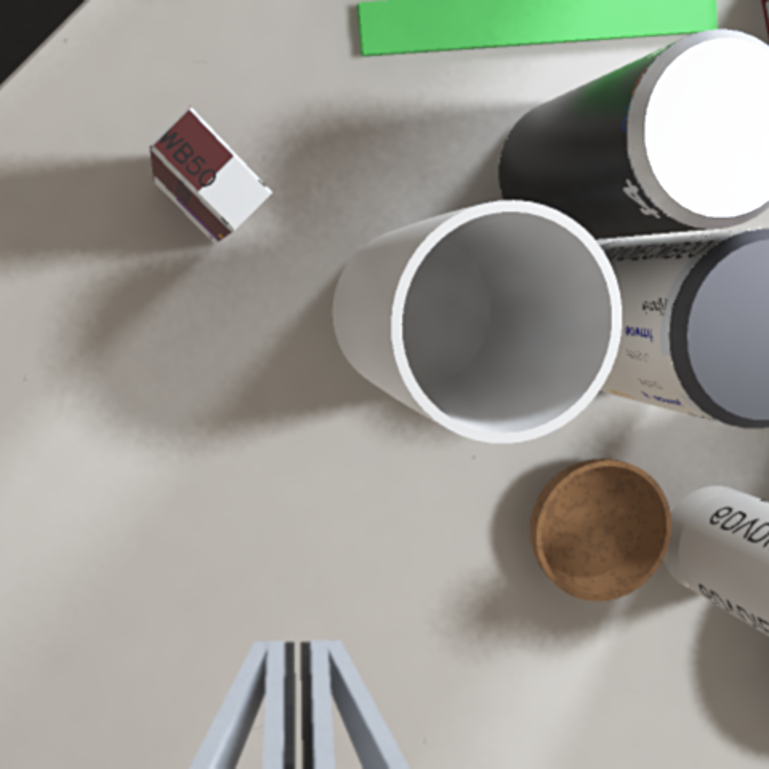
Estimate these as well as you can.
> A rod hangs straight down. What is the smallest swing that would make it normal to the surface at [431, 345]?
0°.
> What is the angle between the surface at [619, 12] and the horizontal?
0°.
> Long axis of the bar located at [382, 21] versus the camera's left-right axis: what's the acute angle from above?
5°.
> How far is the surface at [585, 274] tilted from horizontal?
90°.
